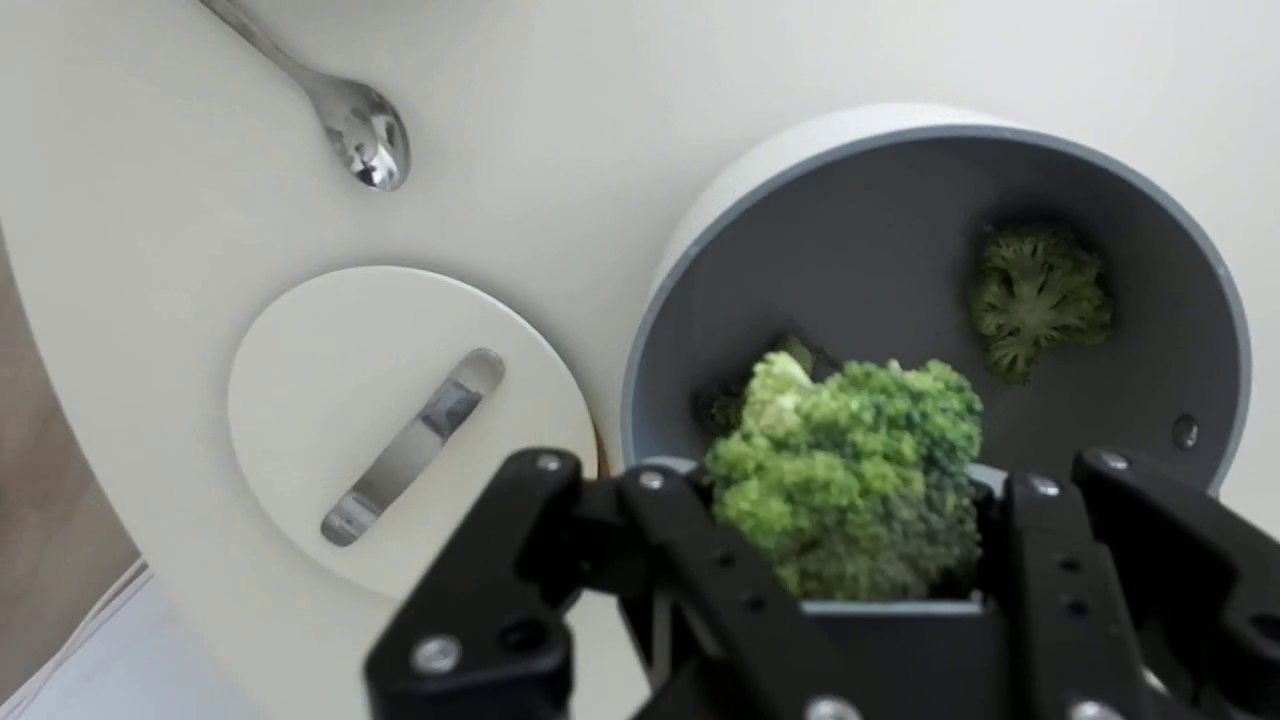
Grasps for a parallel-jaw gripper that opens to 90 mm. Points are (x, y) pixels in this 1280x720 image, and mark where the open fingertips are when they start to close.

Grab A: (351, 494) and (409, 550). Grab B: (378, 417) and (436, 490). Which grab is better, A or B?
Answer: B

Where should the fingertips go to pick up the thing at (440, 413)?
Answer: [[374, 427], [440, 478]]

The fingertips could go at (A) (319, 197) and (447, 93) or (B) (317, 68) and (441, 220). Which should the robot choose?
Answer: A

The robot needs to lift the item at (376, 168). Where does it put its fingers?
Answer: [[310, 190], [451, 96]]

